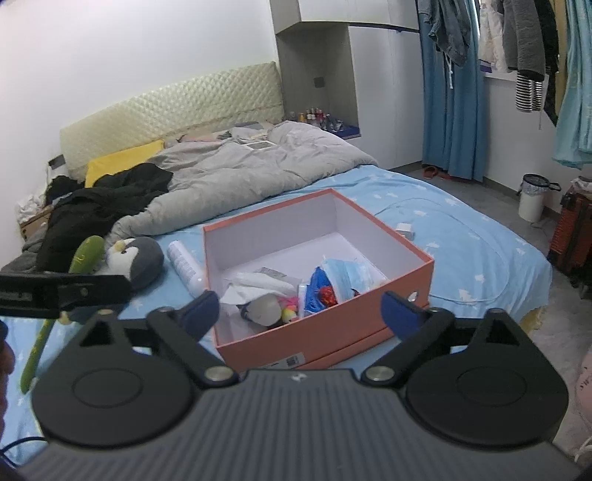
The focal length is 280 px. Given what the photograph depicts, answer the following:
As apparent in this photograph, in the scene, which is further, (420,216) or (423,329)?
(420,216)

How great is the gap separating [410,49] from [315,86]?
88.5 cm

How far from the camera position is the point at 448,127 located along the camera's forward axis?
6.368ft

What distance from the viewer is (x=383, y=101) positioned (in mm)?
1911

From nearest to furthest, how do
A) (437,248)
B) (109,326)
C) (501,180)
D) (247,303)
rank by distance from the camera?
(109,326) < (247,303) < (437,248) < (501,180)

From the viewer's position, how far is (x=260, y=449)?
0.117ft

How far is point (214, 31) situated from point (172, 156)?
128.4 centimetres

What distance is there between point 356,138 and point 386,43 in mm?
823

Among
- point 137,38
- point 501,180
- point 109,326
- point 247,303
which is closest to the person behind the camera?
point 109,326

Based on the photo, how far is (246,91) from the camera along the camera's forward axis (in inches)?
74.21

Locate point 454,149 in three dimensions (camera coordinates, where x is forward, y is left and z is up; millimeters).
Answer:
(1955, -1264, 654)

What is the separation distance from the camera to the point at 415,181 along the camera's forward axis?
86.8 cm

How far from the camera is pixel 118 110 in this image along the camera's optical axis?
156.6 centimetres

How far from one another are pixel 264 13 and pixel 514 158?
2280 mm

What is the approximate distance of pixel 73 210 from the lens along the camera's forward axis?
2.158 ft

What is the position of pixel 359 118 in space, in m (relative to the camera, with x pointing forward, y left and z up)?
(1.899, -0.431, 0.819)

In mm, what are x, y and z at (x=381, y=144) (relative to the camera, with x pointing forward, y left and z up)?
(2081, -649, 683)

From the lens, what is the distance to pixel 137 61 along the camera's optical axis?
150.8 cm

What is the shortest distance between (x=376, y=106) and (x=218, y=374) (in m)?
2.168

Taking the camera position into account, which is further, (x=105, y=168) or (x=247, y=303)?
(x=105, y=168)

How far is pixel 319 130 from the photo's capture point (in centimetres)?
133.7

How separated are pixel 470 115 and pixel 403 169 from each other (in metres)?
0.791

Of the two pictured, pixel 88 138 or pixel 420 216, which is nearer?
pixel 420 216
